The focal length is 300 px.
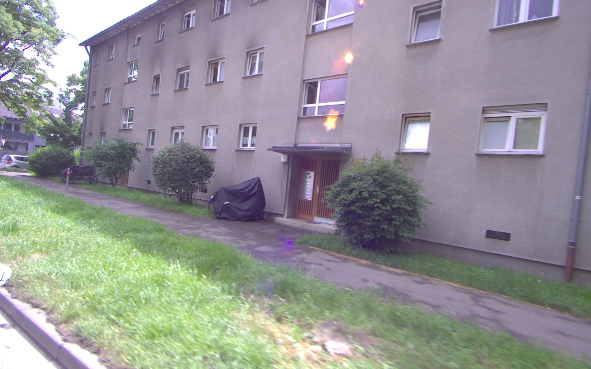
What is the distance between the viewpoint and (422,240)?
760 centimetres

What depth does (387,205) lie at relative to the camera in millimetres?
6017

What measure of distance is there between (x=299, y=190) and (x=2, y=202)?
7782mm

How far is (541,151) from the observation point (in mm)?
6466

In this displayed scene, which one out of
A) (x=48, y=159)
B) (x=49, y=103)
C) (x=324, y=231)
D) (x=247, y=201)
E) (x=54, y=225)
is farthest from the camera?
(x=49, y=103)

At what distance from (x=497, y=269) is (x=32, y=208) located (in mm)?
10500

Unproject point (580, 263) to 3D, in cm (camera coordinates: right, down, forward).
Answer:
(548, 132, 587)

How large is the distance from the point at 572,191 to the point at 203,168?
1006 cm

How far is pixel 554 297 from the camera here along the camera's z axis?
15.8 feet

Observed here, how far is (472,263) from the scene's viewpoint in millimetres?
7007

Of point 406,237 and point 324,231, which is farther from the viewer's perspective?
point 324,231

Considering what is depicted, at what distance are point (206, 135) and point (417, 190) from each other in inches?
392

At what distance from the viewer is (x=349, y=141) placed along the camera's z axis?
9004mm

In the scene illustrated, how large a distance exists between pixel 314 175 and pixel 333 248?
3.92 metres

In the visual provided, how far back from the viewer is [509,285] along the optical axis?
5.07 meters

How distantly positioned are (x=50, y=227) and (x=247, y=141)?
748cm

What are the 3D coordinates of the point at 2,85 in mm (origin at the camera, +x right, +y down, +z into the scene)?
(-17581, -6187, 18129)

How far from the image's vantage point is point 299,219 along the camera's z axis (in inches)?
416

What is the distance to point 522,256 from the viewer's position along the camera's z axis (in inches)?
253

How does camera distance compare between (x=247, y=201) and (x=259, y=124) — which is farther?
(x=259, y=124)

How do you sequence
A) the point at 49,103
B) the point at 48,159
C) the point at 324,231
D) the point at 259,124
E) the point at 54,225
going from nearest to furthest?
the point at 54,225
the point at 324,231
the point at 259,124
the point at 48,159
the point at 49,103

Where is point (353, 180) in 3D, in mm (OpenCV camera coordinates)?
(1191, -247, 6412)

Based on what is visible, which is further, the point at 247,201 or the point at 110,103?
the point at 110,103
